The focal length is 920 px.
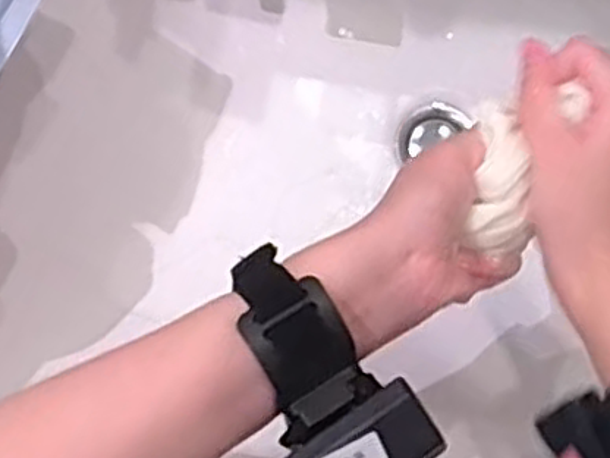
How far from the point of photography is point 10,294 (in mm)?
592

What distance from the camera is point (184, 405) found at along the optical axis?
0.343 m

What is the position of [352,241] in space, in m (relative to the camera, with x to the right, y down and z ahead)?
(0.019, 0.005, 0.366)

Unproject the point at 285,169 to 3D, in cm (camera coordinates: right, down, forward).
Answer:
(-1.4, -4.4, 68.3)

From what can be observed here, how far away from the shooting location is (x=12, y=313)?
23.26 inches

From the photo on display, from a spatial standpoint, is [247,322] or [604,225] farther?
[604,225]

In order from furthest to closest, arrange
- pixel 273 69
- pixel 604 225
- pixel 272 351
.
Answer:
pixel 273 69 > pixel 604 225 > pixel 272 351

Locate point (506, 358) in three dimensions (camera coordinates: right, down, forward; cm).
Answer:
(13.9, 8.9, 63.1)

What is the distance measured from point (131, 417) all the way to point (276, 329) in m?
0.059

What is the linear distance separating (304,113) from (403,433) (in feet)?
1.222

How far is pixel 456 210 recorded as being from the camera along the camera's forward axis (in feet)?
1.269

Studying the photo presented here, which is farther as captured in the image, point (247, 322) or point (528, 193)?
point (528, 193)

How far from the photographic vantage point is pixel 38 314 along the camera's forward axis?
60.3cm

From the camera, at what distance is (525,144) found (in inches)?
15.83

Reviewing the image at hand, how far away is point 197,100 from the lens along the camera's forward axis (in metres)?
0.682

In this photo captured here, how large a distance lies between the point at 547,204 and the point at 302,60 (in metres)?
0.332

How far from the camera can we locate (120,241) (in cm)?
63.9

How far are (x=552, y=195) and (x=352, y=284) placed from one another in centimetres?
10.5

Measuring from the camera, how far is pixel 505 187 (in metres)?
0.399

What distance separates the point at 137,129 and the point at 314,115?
130 mm

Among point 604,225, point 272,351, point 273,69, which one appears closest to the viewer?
point 272,351

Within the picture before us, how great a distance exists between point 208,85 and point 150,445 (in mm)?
390
